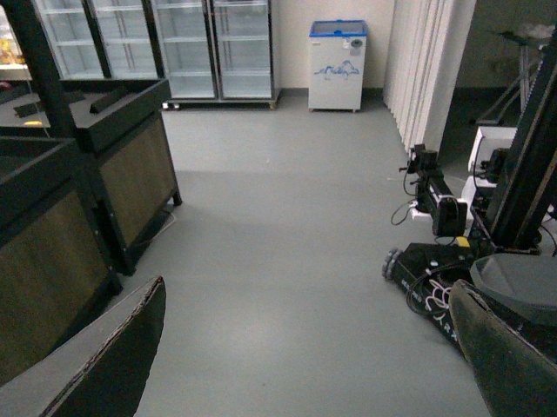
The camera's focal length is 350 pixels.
Say the depth of pixel (122, 337). Answer in cm. Reply in plain English. Answer: Roughly 7.6cm.
How far does pixel (63, 396) lie from the point of view of this shot (cm)? Reply in plain English. Answer: Roughly 6.0cm from the viewpoint.
I wonder if pixel (119, 336) is further away from the camera than pixel (48, 208). (Y/N) Answer: N.
How far back from the lens is pixel (43, 206) (cm)? Reply in plain English. Answer: About 101.1cm from the camera.
depth of pixel (122, 372)
Answer in cm. Reply in plain English. Answer: Looks like 7.7cm.
